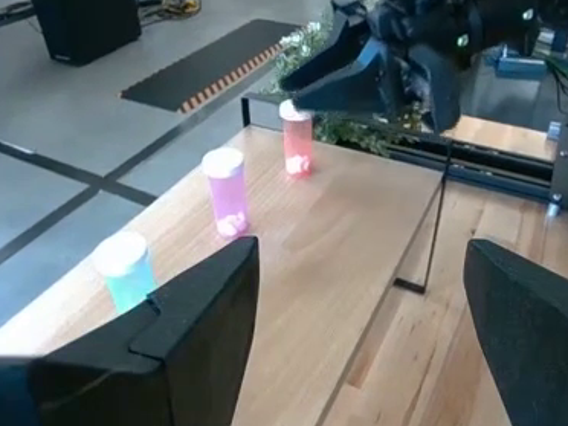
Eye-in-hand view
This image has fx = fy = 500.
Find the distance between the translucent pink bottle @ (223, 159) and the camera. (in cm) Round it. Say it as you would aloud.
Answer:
thirty-three centimetres
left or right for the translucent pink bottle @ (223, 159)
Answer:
left
